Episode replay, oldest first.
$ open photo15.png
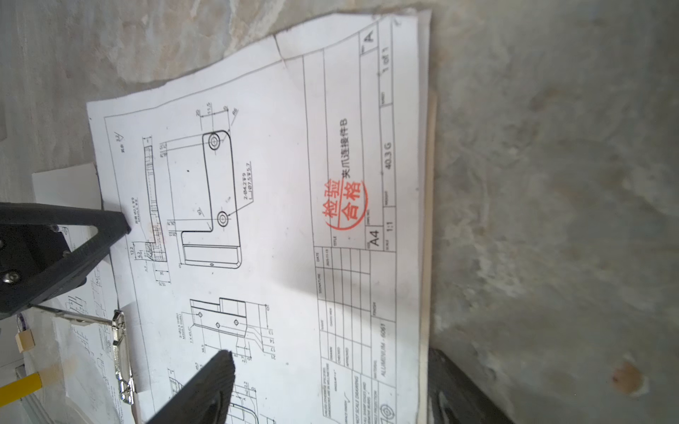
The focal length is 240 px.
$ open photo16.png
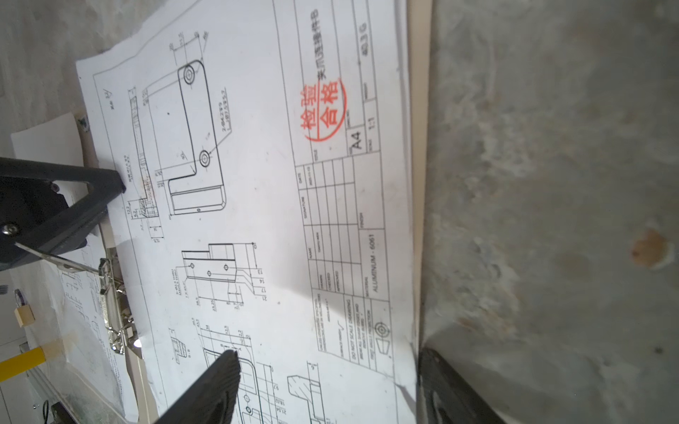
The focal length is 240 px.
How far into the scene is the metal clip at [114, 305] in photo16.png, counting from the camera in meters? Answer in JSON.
{"answer_m": 0.215}
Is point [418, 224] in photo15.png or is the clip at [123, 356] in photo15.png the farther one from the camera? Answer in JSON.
{"answer": "clip at [123, 356] in photo15.png"}
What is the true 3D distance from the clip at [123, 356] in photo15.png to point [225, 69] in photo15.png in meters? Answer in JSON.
{"answer_m": 0.260}
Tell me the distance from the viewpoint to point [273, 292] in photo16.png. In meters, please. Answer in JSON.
{"answer_m": 0.128}
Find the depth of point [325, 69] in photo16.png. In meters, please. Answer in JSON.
{"answer_m": 0.093}
